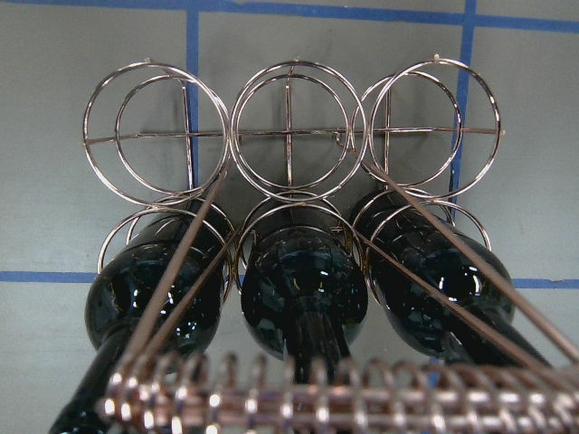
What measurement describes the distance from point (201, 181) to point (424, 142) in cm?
20.3

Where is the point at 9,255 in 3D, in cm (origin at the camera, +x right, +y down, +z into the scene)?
(-25.7, 3.7, 37.5)

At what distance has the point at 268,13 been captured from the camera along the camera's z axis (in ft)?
1.144

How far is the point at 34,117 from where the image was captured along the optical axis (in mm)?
354

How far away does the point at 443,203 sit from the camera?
32.2 cm

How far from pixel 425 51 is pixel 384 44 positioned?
0.120 ft

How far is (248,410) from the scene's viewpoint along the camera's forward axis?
109 millimetres

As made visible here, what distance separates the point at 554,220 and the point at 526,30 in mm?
176

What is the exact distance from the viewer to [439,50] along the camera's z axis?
0.362m

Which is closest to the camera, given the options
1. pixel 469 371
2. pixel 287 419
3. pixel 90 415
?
pixel 287 419

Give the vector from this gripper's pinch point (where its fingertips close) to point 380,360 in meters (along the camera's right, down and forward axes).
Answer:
(0.071, 0.081, 0.243)

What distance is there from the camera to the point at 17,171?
361 mm

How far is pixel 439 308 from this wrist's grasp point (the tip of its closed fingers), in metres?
0.088

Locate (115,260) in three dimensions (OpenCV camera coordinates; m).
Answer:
(-0.099, 0.026, 0.231)

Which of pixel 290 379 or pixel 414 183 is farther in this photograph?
pixel 414 183

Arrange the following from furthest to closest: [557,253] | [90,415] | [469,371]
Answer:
1. [557,253]
2. [469,371]
3. [90,415]

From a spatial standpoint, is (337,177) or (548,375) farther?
(337,177)

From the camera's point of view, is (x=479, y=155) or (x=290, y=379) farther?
(x=479, y=155)

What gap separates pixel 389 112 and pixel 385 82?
2.6cm

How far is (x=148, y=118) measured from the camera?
1.178ft

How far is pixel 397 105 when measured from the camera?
36.8cm

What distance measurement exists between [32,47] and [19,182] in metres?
0.114

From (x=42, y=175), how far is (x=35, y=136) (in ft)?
0.110

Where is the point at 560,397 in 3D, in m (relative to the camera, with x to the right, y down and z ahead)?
(0.068, 0.047, 0.106)

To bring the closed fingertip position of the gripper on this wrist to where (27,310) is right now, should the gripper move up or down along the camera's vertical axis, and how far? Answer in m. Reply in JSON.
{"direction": "down", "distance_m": 0.029}

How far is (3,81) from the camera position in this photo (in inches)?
13.65

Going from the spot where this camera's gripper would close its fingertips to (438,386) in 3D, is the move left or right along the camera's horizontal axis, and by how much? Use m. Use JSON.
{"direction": "right", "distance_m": 0.044}
